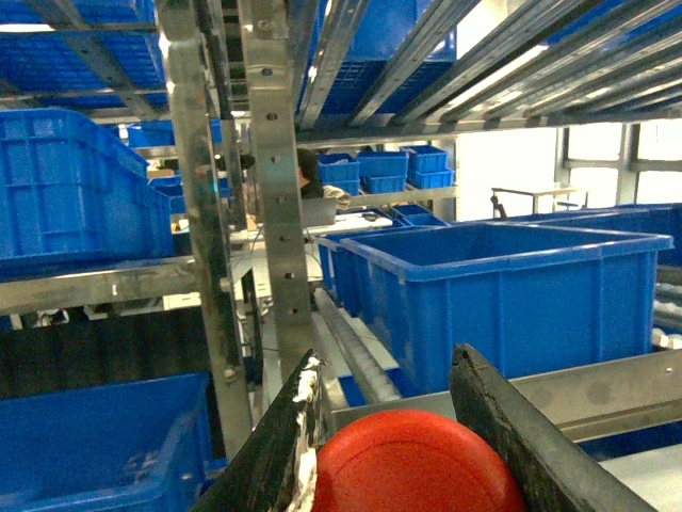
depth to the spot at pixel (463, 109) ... 115.2 cm.
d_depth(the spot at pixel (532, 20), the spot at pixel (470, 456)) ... 53.9 cm.
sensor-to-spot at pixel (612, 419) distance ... 52.4 cm.
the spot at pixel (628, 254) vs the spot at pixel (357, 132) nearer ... The spot at pixel (628, 254).
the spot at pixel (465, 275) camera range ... 49.3 cm.
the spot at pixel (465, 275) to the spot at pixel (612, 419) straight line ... 26.0 cm.
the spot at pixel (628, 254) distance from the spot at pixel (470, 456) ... 56.5 cm.
